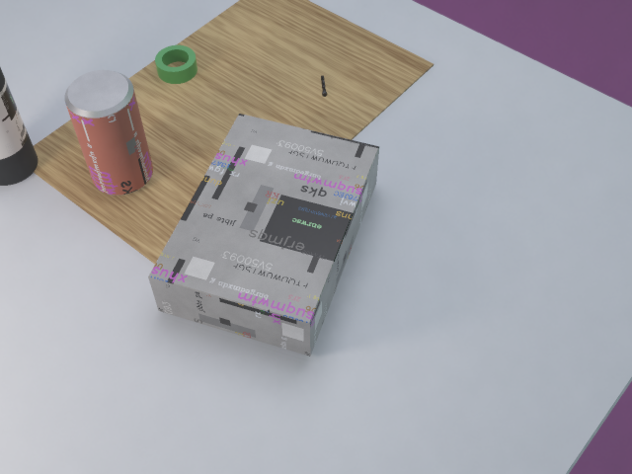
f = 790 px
Estimate the camera's range to the can at [110, 131]. Measure in inches. Roughly is fine. Use a full sentence. Answer: The distance between the lens and the can at [110, 131] is 30 inches.
If I'm looking through this camera, how far away is the box at [268, 233]? Measure in inches. Roughly is fine. Use a full sentence. Answer: The depth of the box at [268, 233] is 29 inches.
How much distance separates the camera from the spot at [561, 294]? Measure in inches. Roughly is fine. Use a full sentence. Answer: The spot at [561, 294] sits 30 inches from the camera.
Distance of the spot at [121, 111] from the lens? Measure in inches. Roughly is fine. Use a full sentence. Answer: Measured from the camera, the spot at [121, 111] is 29 inches away.
